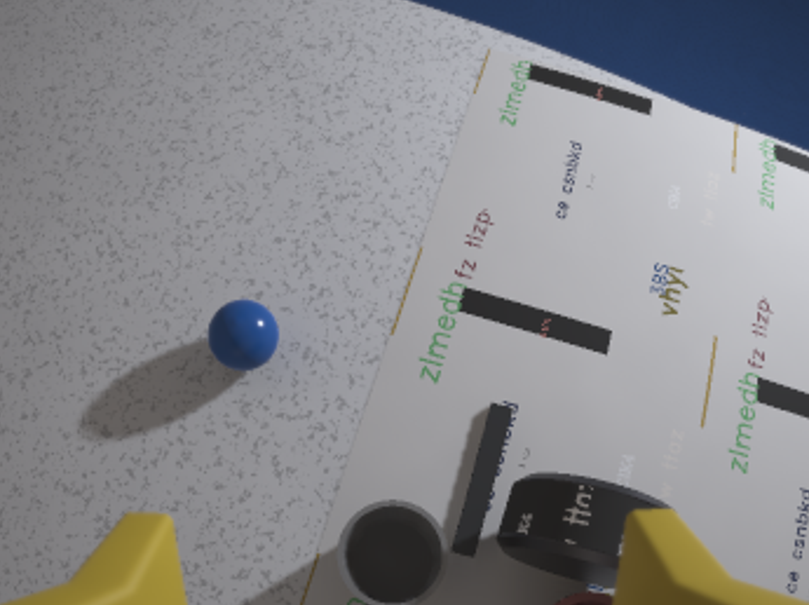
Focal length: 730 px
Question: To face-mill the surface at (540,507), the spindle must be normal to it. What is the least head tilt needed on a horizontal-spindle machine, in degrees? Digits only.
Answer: 42

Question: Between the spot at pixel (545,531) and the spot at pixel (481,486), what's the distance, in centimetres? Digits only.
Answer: 8

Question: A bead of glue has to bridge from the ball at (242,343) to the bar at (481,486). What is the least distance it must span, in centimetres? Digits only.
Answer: 12

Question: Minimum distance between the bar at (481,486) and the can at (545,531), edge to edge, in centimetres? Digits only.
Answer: 2

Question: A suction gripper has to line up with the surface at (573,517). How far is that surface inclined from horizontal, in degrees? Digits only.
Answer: 26

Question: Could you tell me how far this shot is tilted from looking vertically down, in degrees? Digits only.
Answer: 25

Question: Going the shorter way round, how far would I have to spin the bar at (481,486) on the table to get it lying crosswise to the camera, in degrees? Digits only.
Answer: 74

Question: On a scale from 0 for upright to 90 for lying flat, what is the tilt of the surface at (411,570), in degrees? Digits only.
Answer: 90

